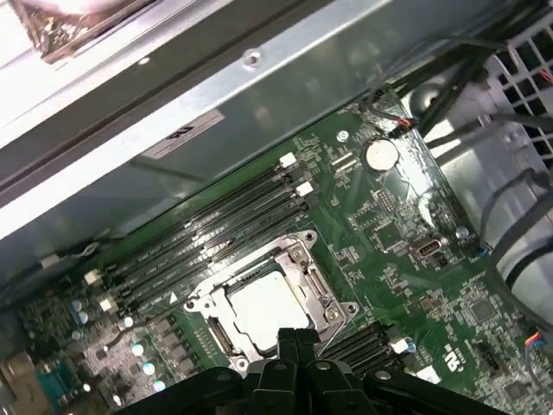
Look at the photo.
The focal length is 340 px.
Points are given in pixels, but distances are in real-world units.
Q: what is distance between the point at (378, 243) and the point at (304, 340)
A: 10.8 centimeters
Q: How far from the camera would you say the point at (549, 161) is?
A: 22.3 centimeters
Q: If you measured straight from the point at (223, 89) to the point at (205, 352) with a ruler, what would you get?
A: 20.5 centimeters
Q: What is the Euclidean distance between the point at (352, 96) and the point at (549, 161)?
A: 13.8 centimeters
